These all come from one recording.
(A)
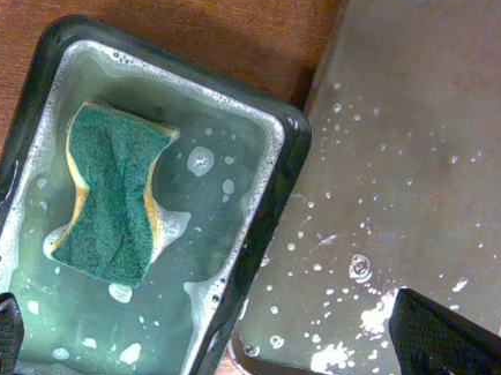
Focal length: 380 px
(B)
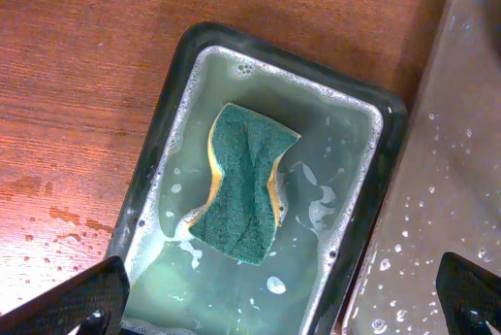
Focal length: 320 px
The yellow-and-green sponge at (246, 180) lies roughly 6.2 inches from the fingertips.
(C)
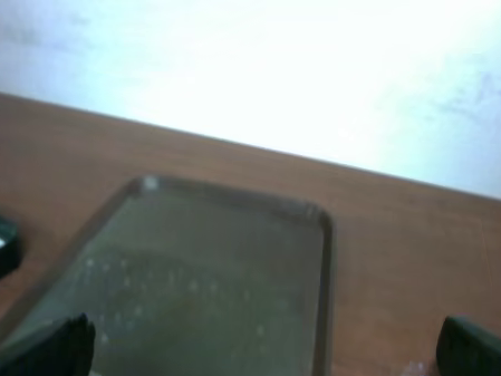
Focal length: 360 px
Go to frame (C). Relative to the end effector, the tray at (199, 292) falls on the left.
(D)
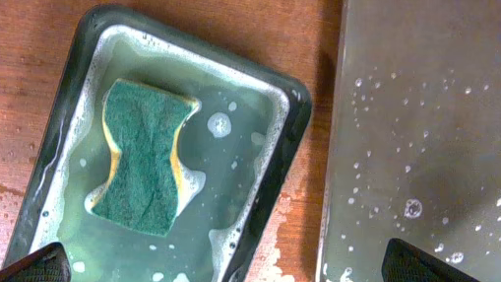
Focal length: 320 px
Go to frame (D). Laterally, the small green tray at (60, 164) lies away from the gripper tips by 5.7 inches to the left.
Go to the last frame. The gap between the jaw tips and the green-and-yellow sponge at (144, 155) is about 6.8 inches.
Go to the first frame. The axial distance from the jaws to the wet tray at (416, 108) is 9.3 inches.
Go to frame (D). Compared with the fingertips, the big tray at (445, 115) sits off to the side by 8.7 inches to the right.
